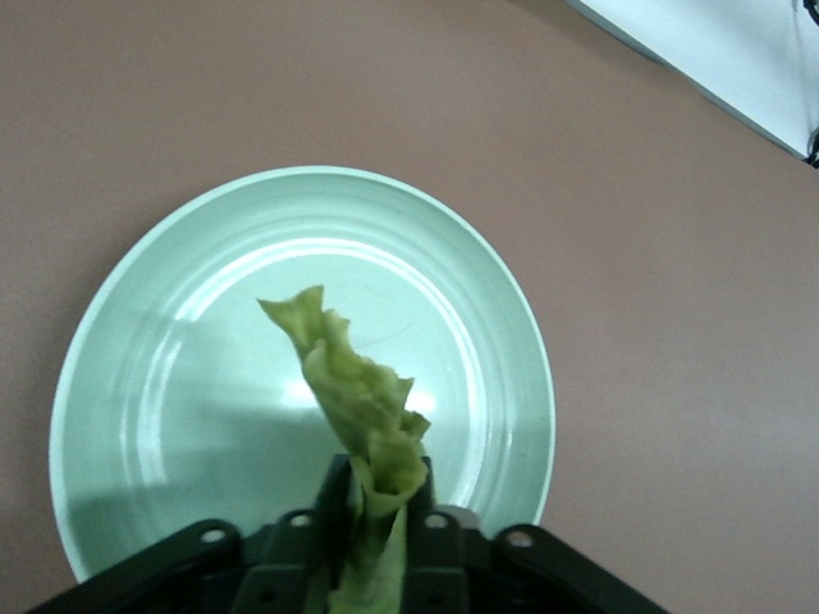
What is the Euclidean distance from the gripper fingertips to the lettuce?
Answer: 5.9 centimetres away.
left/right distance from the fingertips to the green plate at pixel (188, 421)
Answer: About 6.9 centimetres to the left, I think.
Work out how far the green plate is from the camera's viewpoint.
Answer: Roughly 17.4 centimetres from the viewpoint.
